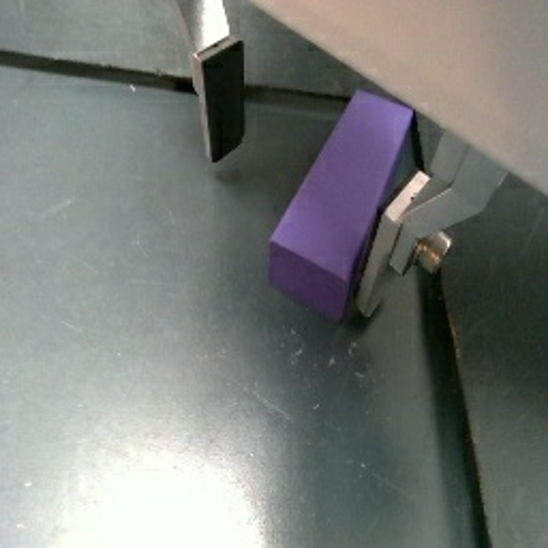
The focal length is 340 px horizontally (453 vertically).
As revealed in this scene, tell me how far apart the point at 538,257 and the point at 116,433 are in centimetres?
14.5

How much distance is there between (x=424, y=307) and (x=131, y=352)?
117 millimetres

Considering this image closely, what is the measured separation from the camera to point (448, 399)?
0.12m

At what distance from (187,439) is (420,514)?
7.4cm

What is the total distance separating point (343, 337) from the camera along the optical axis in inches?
5.10

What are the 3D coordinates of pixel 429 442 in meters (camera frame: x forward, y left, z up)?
(0.110, -0.054, -0.041)

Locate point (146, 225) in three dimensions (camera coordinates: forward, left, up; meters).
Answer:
(0.157, 0.057, 0.018)

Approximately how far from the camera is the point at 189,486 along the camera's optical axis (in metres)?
0.10

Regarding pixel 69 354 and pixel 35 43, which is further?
pixel 35 43

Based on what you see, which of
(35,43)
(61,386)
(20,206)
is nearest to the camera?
(61,386)

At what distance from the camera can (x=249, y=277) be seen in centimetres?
14.3

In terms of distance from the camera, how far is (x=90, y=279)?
0.14 m

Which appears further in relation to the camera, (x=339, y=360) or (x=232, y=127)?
(x=232, y=127)

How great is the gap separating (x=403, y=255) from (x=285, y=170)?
8.7 centimetres

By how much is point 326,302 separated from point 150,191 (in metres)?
0.10

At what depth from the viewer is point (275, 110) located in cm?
20.9

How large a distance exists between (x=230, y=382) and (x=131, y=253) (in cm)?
6.6

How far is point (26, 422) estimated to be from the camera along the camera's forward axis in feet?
0.36

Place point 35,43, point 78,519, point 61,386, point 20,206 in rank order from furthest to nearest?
point 35,43, point 20,206, point 61,386, point 78,519

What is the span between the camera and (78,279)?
0.14 m

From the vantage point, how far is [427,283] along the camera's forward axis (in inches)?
5.64

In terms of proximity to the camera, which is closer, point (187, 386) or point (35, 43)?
point (187, 386)

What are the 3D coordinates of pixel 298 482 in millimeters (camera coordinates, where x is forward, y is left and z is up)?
(104, -10, -48)
